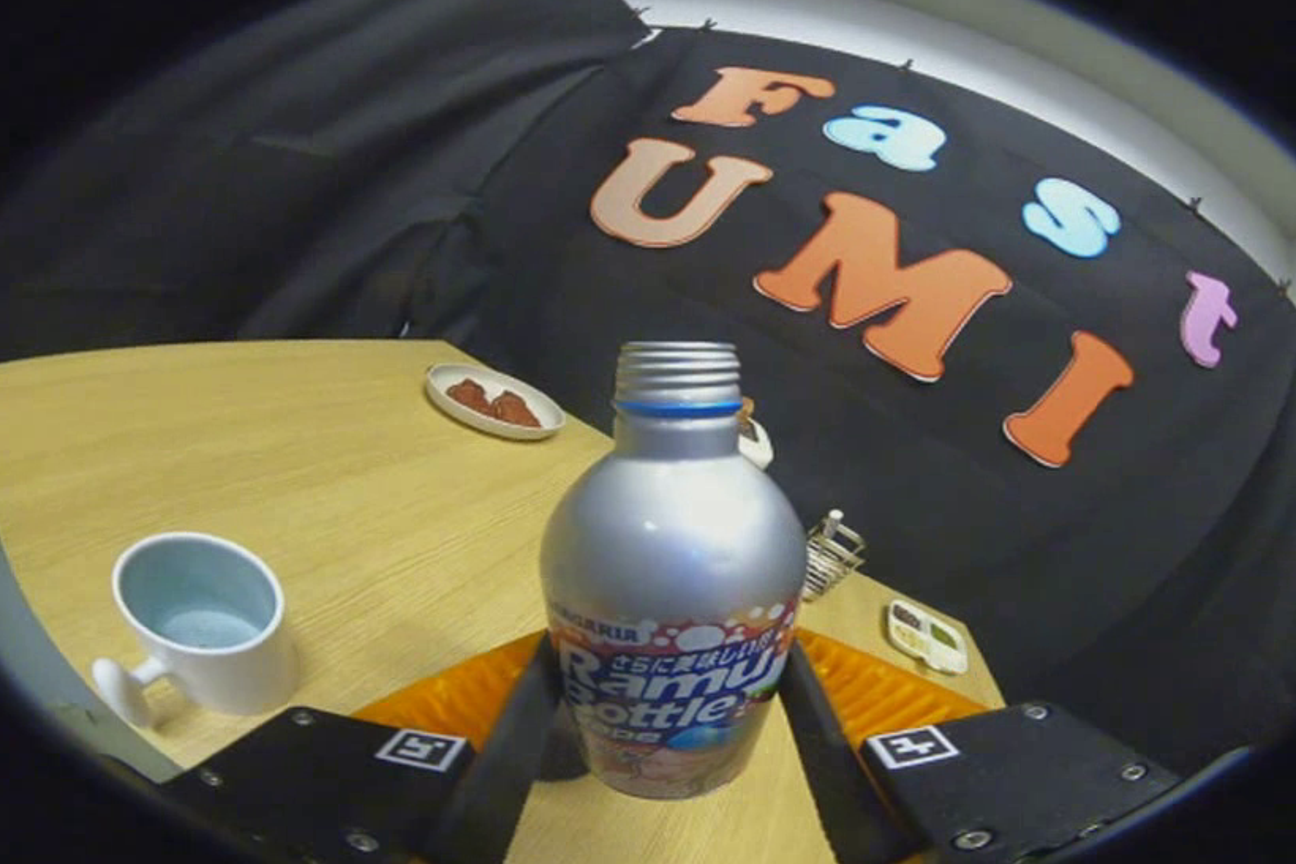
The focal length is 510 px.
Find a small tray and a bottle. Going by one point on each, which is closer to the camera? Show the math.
Small tray: at (926, 637), depth ≈ 63.3 cm
Bottle: at (670, 564), depth ≈ 10.0 cm
Depths: 10.0 < 63.3
Closer: bottle
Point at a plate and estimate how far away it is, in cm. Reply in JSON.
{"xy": [493, 400], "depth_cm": 71.9}
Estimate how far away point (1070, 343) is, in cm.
63.4
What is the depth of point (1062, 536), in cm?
66.9
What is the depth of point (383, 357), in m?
0.683
